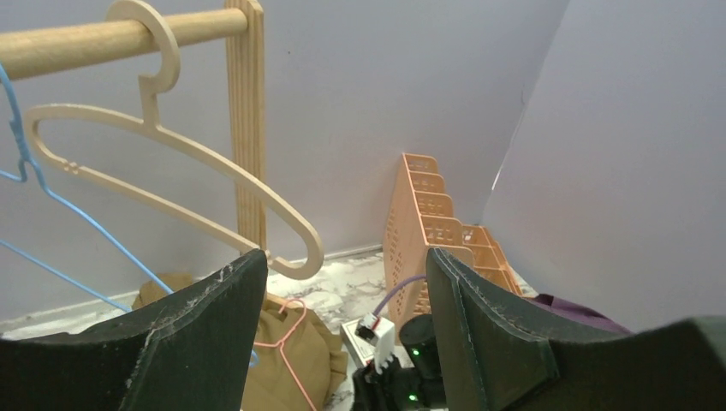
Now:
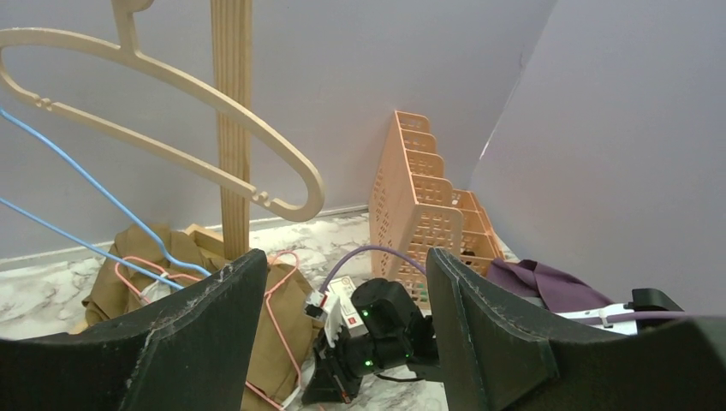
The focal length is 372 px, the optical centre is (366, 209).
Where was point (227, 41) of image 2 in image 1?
[242, 106]
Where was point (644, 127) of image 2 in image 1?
[649, 157]
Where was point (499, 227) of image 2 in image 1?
[514, 261]
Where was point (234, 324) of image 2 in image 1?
on the gripper
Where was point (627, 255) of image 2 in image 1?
[647, 285]
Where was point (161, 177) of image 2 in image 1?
[183, 228]
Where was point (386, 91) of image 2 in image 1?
[393, 135]
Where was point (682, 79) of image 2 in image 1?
[681, 110]
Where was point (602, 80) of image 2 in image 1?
[603, 114]
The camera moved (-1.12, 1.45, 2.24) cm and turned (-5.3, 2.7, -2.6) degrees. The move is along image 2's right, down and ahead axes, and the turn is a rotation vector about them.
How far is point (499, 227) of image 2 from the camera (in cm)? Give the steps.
In image 1: (514, 261)
Lens distortion: small
Corrected for the turn = (514, 261) rotated by (5.3, -2.7, 2.6) degrees = (491, 232)
Disparity in x = 491 - 499 = -8 px, too small to triangulate
Depth ≈ 107.4 cm
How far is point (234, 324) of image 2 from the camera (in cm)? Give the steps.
In image 1: it moves with the camera, so can't triangulate
Depth ≈ 10.8 cm
